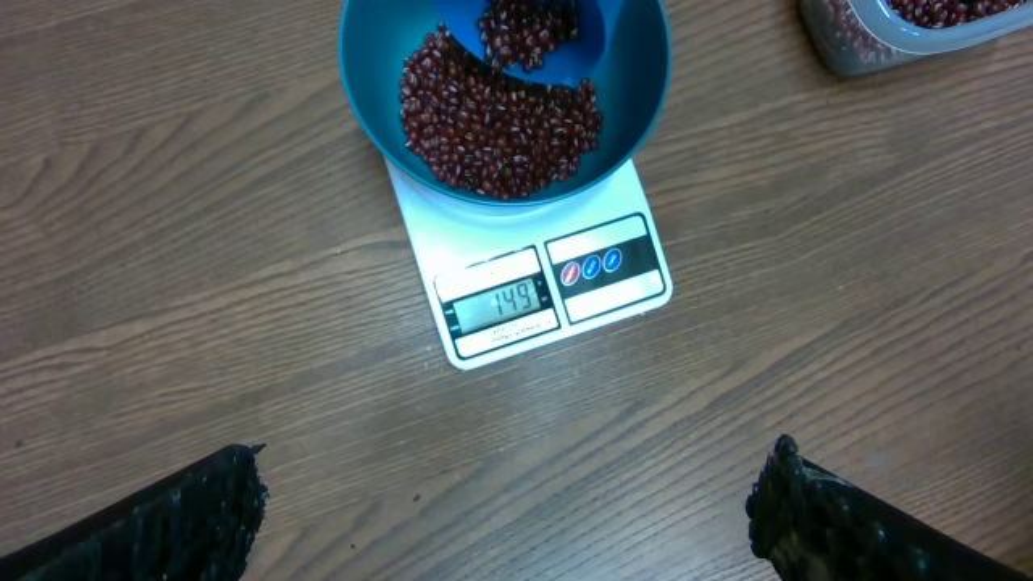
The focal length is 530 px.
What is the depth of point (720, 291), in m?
0.361
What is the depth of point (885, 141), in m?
0.381
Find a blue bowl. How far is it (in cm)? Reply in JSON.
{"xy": [384, 25], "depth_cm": 29.2}
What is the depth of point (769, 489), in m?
0.098
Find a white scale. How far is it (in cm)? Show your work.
Position in the image: (539, 271)
Opposite edges: (420, 269), (645, 200)
Size in the image = sqrt((645 - 420)^2 + (269 - 200)^2) = 235 px
Physical size ≈ 15.2 cm
Distance = focal length * physical size / size in the image = 530 * 15.2 / 235 = 34.3 cm
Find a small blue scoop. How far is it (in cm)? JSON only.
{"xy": [578, 54], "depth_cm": 30.8}
